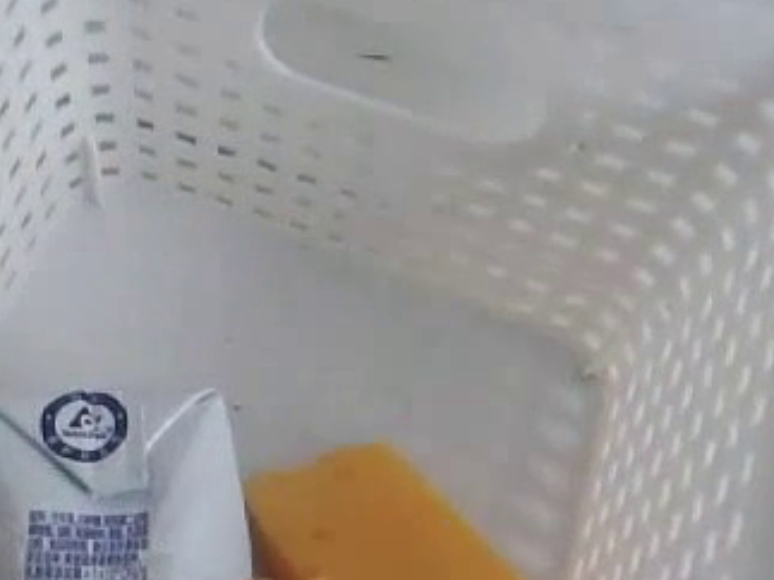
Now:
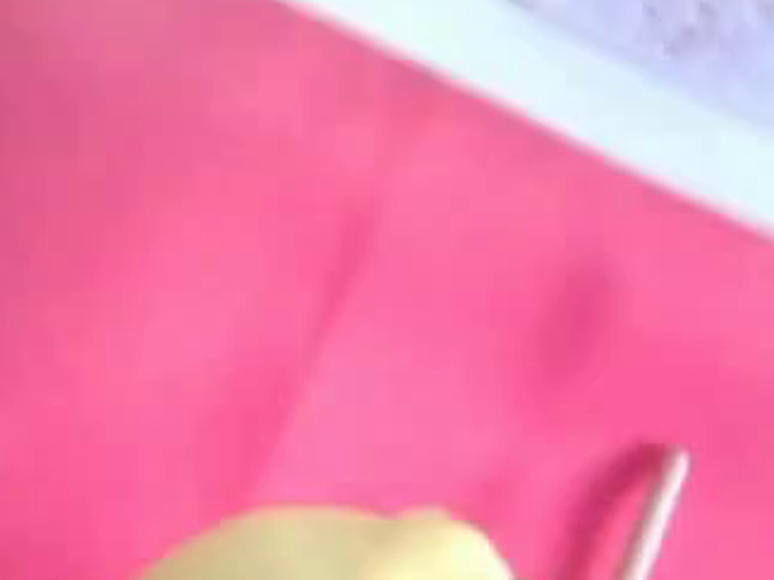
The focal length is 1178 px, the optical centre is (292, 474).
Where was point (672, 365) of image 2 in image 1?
out of view
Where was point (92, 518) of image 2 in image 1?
out of view
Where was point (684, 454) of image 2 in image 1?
out of view
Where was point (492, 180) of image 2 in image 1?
out of view
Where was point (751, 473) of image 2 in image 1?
out of view
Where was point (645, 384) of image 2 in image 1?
out of view
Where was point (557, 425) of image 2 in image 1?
out of view
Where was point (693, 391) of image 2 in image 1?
out of view
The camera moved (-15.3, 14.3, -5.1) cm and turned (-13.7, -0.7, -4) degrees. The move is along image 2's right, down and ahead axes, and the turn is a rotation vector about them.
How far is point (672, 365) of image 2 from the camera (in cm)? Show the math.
Match in image 1: out of view, so can't triangulate
Depth ~ 24.0 cm
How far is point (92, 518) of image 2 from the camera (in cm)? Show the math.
Match in image 1: out of view, so can't triangulate
Depth ~ 22.9 cm
